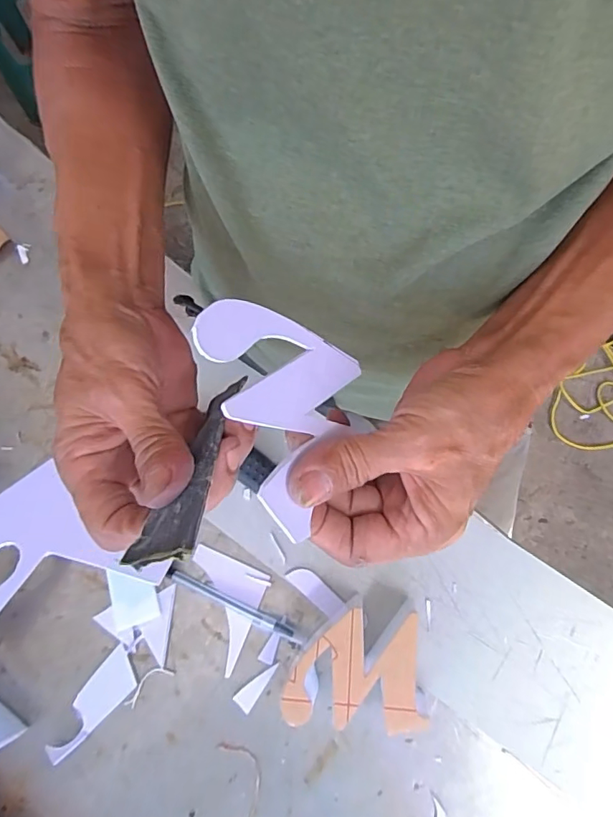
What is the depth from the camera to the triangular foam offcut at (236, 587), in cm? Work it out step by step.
Opposite edges: (269, 575), (225, 677)
True span across the line of sight ~ 9.6 cm
Span in pixels = sqrt((269 - 225)**2 + (677 - 575)**2) = 111 px
Focal length ~ 500 px
Depth = focal length * true span / span in pixels = 500 * 9.6 / 111 = 43.2 cm
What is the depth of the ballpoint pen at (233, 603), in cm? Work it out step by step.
Opposite edges: (168, 573), (303, 640)
True span across the line of sight ~ 12.9 cm
Span in pixels = sqrt((303 - 168)**2 + (640 - 573)**2) = 151 px
Depth = focal length * true span / span in pixels = 500 * 12.9 / 151 = 42.7 cm
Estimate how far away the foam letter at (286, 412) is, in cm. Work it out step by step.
Opposite edges: (207, 306), (306, 540)
True span across the line of sight ~ 12.2 cm
Span in pixels = sqrt((306 - 207)**2 + (540 - 306)**2) = 254 px
Depth = focal length * true span / span in pixels = 500 * 12.2 / 254 = 24.0 cm
